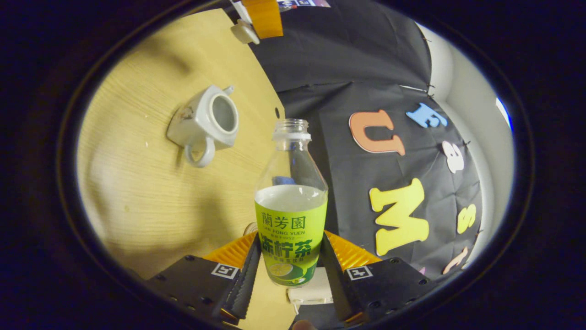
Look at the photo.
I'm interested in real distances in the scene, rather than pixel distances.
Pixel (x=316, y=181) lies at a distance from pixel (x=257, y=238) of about 8.4 cm.
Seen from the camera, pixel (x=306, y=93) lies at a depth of 84.5 cm.
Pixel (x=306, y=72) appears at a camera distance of 73.9 cm.
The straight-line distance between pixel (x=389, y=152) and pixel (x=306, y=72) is 74.1 cm.
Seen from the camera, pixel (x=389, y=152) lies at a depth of 63.5 cm.
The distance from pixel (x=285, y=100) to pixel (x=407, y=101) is 94.4 cm.
